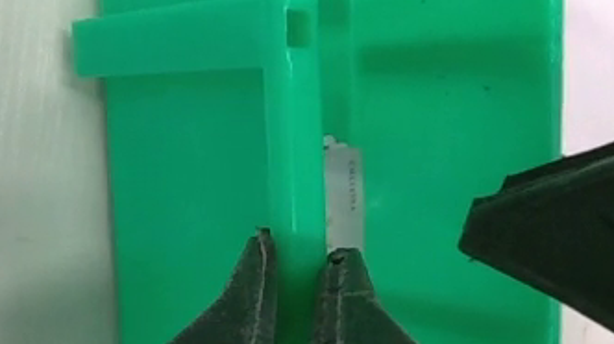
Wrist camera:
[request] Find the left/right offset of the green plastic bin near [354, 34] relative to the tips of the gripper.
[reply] Right: 0.8 cm.
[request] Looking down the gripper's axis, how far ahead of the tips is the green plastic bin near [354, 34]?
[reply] 11.3 cm.
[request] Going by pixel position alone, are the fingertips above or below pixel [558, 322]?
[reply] Above.
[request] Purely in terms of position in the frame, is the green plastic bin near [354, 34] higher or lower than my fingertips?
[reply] Higher.
